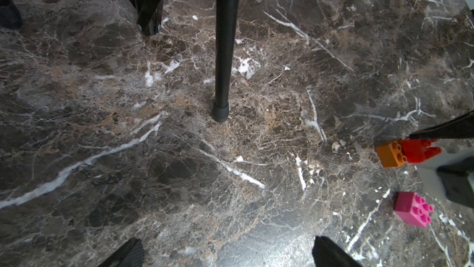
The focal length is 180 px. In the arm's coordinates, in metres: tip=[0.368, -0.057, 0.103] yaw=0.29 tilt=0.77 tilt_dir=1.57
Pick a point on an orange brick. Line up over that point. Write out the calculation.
Orange brick: pixel (391, 157)
Going straight down, the gripper lands at: (202, 221)
Error right in the image ≈ 0.263 m
Error up in the image ≈ 0.072 m
Image right, in the arm's axes = (cos(yaw), sin(yaw)) = (cos(0.29), sin(0.29)) = (0.958, 0.286)
Image up, in the arm's axes = (-sin(yaw), cos(yaw)) = (-0.286, 0.958)
Move = error right * image right + error up * image up = 0.263 * (0.958, 0.286) + 0.072 * (-0.286, 0.958) = (0.231, 0.144) m
Goal = tip + move = (0.368, -0.057) + (0.231, 0.144) = (0.599, 0.087) m
Distance to move = sqrt(0.231^2 + 0.144^2) = 0.272 m
Lined up to begin with (within 0.02 m)? 0.272 >= 0.02, so no
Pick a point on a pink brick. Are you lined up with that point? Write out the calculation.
Pink brick: pixel (412, 209)
Going straight down, the gripper lands at: (202, 221)
Error right in the image ≈ 0.282 m
Error up in the image ≈ 0.007 m
Image right, in the arm's axes = (cos(yaw), sin(yaw)) = (cos(0.29), sin(0.29)) = (0.958, 0.286)
Image up, in the arm's axes = (-sin(yaw), cos(yaw)) = (-0.286, 0.958)
Move = error right * image right + error up * image up = 0.282 * (0.958, 0.286) + 0.007 * (-0.286, 0.958) = (0.268, 0.087) m
Goal = tip + move = (0.368, -0.057) + (0.268, 0.087) = (0.636, 0.030) m
Distance to move = sqrt(0.268^2 + 0.087^2) = 0.282 m
Lined up (within 0.02 m)? 0.282 >= 0.02, so no
